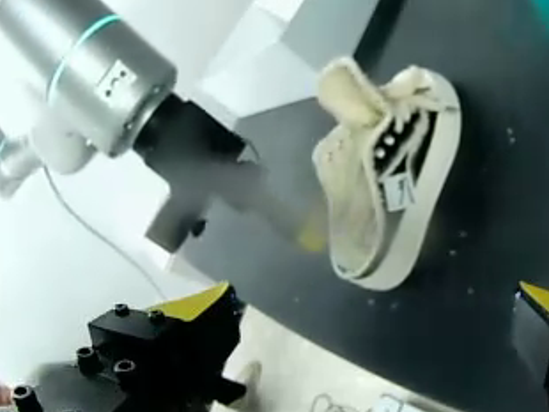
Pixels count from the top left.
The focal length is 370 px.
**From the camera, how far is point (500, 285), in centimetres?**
Roughly 26.8 centimetres from the viewpoint.

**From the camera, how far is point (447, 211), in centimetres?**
Roughly 34.3 centimetres from the viewpoint.

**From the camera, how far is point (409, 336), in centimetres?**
Roughly 32.3 centimetres from the viewpoint.

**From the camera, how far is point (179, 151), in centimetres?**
Roughly 28.8 centimetres from the viewpoint.

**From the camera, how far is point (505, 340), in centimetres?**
Roughly 24.4 centimetres from the viewpoint.

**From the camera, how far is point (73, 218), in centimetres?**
Roughly 147.1 centimetres from the viewpoint.

